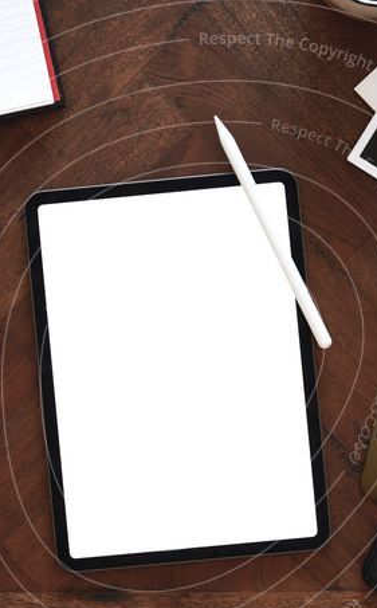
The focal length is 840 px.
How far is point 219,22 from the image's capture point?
667mm

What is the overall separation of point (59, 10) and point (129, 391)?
29cm

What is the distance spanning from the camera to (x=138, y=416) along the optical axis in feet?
2.03

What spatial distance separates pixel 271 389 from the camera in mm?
620

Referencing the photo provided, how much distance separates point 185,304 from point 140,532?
0.17 meters

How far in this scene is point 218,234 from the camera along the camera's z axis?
63 cm

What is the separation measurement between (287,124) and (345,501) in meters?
0.28

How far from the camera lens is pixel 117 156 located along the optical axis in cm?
66

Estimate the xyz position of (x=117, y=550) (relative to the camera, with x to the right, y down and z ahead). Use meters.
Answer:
(-0.05, 0.18, 0.61)

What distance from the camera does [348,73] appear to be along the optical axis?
2.14ft

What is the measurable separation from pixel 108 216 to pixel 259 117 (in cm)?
14

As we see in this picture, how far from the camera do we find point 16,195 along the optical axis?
0.66 meters

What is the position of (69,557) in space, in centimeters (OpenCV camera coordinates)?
(-9, 19, 61)

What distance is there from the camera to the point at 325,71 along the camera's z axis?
655 millimetres

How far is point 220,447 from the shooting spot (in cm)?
61

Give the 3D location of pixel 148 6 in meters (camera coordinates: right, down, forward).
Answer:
(-0.03, -0.22, 0.67)

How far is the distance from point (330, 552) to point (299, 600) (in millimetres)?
43

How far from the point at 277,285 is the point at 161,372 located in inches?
4.2
